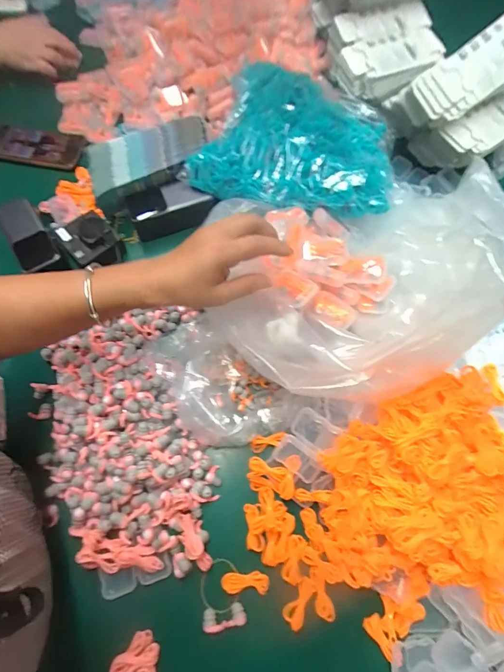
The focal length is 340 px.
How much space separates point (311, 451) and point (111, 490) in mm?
229

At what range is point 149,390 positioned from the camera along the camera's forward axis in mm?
421

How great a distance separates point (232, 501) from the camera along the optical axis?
0.62 metres

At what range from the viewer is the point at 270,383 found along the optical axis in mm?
450

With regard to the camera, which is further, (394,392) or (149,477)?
(149,477)

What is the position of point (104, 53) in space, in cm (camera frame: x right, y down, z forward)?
(-27.0, -51.3, 62.6)

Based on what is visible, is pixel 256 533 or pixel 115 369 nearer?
pixel 256 533

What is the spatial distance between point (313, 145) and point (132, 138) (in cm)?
28.0

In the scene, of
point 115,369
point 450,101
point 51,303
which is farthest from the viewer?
point 450,101

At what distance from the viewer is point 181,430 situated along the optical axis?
1.386 feet

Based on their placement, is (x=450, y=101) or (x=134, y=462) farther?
(x=450, y=101)

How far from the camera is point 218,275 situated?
1.000 feet

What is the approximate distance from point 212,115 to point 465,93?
0.39 m

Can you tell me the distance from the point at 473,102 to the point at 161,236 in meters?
0.50

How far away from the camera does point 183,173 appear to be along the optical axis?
0.50 metres

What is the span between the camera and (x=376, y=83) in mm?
578

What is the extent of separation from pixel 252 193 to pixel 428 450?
0.39 m

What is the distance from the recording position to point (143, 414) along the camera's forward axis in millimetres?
410

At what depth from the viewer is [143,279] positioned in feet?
1.03

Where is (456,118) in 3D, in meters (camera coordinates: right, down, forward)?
(0.302, -0.320, 0.516)

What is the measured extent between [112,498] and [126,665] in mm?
160

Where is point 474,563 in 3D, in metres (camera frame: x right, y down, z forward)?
(0.202, 0.207, 0.308)

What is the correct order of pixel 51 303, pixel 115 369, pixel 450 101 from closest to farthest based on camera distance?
pixel 51 303 < pixel 115 369 < pixel 450 101
